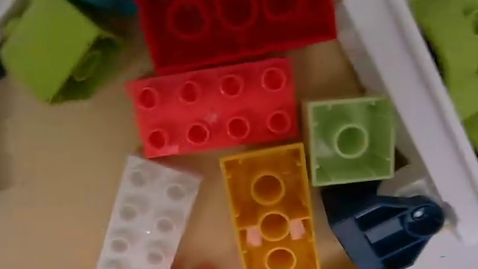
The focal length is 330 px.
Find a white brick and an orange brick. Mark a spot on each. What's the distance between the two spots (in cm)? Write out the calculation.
White brick: at (146, 222), depth ≈ 14.4 cm
Orange brick: at (274, 226), depth ≈ 13.6 cm
Difference across the image ≈ 5.6 cm
Depth difference = 14.4 - 13.6 = 0.8 cm
Distance = sqrt(difference across the image^2 + depth difference^2) = sqrt(5.6^2 + 0.8^2) = 5.7 cm
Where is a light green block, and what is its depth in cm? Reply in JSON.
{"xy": [350, 142], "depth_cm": 12.7}
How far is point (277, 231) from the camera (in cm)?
13.5
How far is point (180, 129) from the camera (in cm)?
13.4
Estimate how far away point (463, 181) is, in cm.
11.1
